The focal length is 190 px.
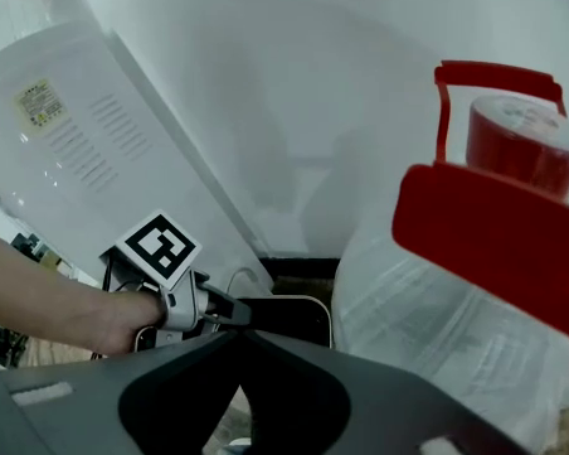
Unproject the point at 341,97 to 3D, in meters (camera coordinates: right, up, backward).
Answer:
(0.082, 0.175, -0.236)

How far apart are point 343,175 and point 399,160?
0.093 metres

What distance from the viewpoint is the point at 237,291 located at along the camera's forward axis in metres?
0.468

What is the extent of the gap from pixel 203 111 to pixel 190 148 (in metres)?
0.083

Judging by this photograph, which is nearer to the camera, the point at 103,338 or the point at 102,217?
the point at 103,338

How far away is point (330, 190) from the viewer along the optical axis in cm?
35.5

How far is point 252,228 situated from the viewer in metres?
0.496

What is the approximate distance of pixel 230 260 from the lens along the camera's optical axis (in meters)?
0.446

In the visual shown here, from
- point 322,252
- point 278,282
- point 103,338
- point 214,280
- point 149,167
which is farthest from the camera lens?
point 278,282

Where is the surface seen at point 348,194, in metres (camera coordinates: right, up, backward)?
(0.117, 0.060, -0.351)

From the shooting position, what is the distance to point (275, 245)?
0.527 metres

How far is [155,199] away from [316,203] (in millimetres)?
300

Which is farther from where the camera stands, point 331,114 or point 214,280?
point 214,280

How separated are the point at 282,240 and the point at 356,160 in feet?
0.902

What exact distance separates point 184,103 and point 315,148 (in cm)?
23.8

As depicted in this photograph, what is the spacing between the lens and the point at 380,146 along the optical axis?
273 millimetres

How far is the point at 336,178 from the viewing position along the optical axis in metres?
0.332

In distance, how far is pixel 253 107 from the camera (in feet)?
0.885

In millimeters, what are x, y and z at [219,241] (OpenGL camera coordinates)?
(-146, -31, -412)

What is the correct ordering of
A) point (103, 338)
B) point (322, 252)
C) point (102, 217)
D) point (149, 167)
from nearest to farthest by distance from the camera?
1. point (103, 338)
2. point (102, 217)
3. point (149, 167)
4. point (322, 252)

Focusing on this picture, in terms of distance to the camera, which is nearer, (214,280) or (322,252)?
(214,280)

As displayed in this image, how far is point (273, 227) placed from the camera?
0.472 metres

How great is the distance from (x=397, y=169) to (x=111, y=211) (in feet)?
1.461
